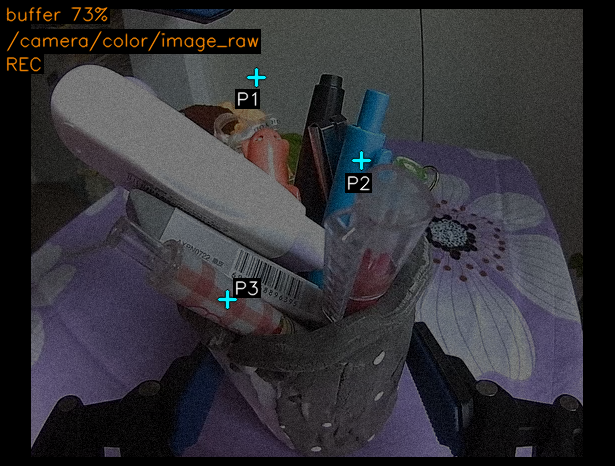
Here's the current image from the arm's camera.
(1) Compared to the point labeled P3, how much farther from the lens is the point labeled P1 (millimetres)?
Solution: 594 millimeters.
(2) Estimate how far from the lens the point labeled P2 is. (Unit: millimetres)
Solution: 72 millimeters.
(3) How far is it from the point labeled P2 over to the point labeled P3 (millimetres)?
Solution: 45 millimeters.
